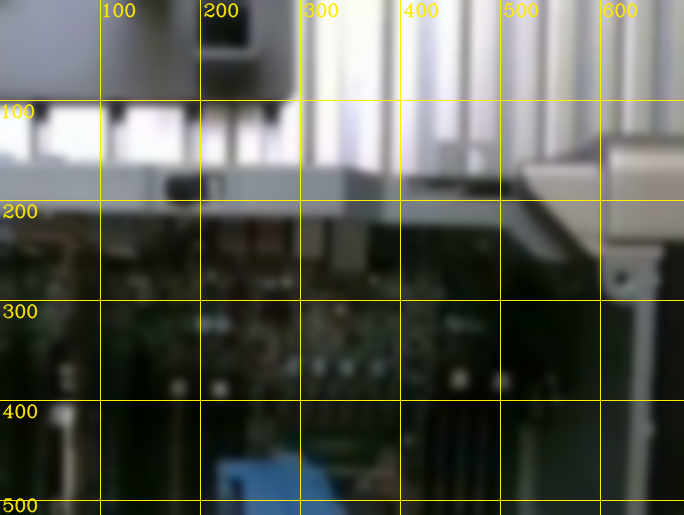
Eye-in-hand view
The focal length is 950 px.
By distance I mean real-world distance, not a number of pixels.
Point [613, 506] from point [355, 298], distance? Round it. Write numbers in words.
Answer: Seventeen centimetres
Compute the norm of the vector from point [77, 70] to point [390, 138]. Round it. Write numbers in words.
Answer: Sixteen centimetres
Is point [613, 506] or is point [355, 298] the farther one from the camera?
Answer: Point [355, 298]
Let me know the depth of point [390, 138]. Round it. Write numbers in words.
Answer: Fifty centimetres
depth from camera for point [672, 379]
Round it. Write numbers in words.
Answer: Thirty-four centimetres
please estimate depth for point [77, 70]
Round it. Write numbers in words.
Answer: Forty-seven centimetres
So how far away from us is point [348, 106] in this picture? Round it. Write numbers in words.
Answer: Fifty centimetres
